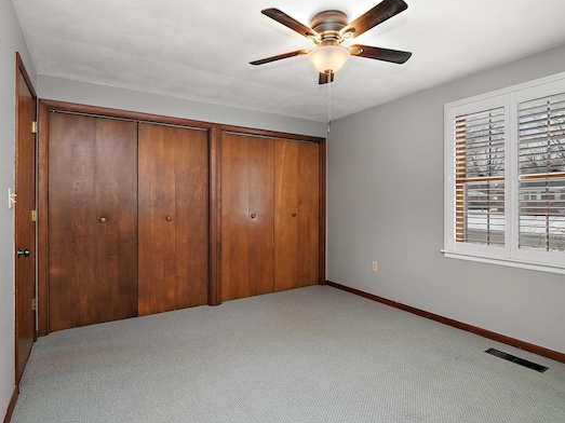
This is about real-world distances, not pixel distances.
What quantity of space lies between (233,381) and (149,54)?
2.60 metres

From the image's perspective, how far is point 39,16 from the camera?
7.48ft

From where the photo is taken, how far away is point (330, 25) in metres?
2.29

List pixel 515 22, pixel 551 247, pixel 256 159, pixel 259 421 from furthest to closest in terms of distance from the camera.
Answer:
pixel 256 159 > pixel 551 247 > pixel 515 22 > pixel 259 421

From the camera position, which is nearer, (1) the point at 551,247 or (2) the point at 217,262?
(1) the point at 551,247

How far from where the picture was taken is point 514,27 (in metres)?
2.46

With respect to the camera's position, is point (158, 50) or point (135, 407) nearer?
point (135, 407)

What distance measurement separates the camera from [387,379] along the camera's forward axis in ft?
7.99

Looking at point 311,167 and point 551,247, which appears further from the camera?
point 311,167

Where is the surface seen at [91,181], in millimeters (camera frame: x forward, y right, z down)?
(3489, -1920, -298)

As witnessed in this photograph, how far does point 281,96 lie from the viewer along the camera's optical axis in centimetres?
397

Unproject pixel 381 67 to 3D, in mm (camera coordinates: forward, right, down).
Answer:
(3136, 881, -1282)

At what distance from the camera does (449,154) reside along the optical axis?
353 centimetres

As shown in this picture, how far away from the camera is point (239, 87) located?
3.67 m

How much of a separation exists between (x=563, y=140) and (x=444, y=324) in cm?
195

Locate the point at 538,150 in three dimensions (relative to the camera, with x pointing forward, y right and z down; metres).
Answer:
(2.86, 2.07, -0.49)

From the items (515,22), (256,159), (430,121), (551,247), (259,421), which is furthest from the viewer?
(256,159)

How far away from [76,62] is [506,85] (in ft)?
12.2

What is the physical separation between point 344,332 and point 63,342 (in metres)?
2.53

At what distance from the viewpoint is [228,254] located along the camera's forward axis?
4.37 metres

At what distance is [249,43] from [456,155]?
7.41 feet

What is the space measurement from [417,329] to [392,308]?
0.69m

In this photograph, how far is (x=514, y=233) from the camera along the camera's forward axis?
3.03 m
